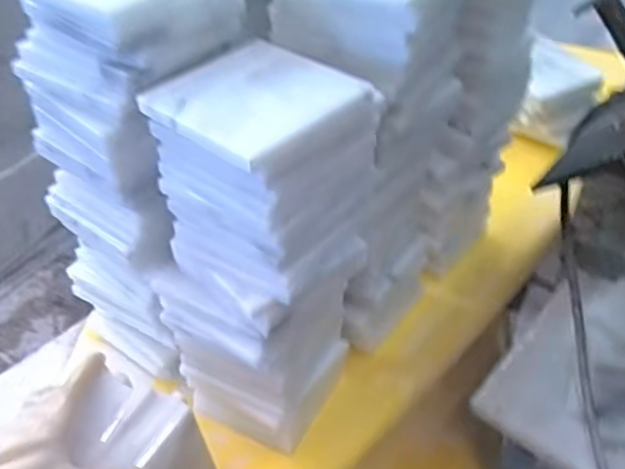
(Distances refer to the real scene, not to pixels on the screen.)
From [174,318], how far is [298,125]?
8.16 inches

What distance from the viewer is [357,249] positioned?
1.553ft

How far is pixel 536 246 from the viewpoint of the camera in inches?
28.58

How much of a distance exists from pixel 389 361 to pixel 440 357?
5.0cm

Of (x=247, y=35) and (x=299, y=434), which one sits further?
(x=299, y=434)

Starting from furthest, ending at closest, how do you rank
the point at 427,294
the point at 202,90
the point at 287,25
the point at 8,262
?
1. the point at 8,262
2. the point at 427,294
3. the point at 287,25
4. the point at 202,90

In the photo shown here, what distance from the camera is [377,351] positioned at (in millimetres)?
643

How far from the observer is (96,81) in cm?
42.2

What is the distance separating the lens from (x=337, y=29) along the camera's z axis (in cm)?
43.6

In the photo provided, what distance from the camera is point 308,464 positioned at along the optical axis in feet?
1.836

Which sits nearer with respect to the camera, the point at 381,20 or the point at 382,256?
the point at 381,20

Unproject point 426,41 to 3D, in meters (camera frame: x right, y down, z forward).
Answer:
(0.077, -0.130, 0.446)

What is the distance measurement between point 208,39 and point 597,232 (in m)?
0.517

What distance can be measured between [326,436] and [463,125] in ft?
0.974

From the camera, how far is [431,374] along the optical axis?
2.082 ft

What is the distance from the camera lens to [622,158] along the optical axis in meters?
0.494

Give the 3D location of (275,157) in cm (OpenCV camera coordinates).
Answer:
(-2.0, -4.2, 36.1)

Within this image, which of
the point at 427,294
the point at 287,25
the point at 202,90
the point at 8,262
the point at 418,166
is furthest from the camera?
the point at 8,262

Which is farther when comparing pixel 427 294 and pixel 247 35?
pixel 427 294

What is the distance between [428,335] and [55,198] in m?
0.367

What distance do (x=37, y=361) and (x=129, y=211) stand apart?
267 millimetres

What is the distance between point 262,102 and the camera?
15.37 inches

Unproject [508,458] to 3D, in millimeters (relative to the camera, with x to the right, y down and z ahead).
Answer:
(368, 421, 1245)
